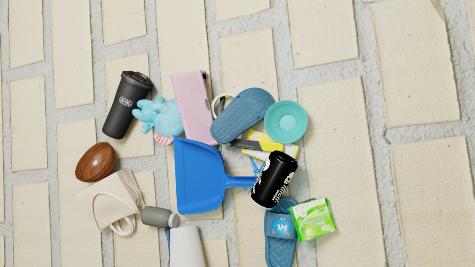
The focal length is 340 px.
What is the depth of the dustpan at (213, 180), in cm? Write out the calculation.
Opposite edges: (175, 177), (257, 177)
Physical size parallel to the image plane ≈ 23.8 cm
Size in pixels = 257 - 175 = 82 px
Distance = focal length · physical size / size in pixels = 340 · 23.8 / 82 = 98.7 cm
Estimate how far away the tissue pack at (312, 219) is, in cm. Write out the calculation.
Opposite edges: (294, 224), (331, 212)
Physical size parallel to the image plane ≈ 10.4 cm
Size in pixels = √((331 - 294)² + (224 - 212)²) = 39 px
Distance = focal length · physical size / size in pixels = 340 · 10.4 / 39 = 90.7 cm
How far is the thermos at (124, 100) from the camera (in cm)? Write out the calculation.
Opposite edges: (140, 72), (109, 136)
Physical size parallel to the image plane ≈ 23.1 cm
Size in pixels = √((140 - 109)² + (136 - 72)²) = 71 px
Distance = focal length · physical size / size in pixels = 340 · 23.1 / 71 = 110.6 cm
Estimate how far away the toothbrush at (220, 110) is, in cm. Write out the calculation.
Opposite edges: (222, 96), (220, 151)
Physical size parallel to the image plane ≈ 16.9 cm
Size in pixels = √((222 - 220)² + (151 - 96)²) = 55 px
Distance = focal length · physical size / size in pixels = 340 · 16.9 / 55 = 104.5 cm
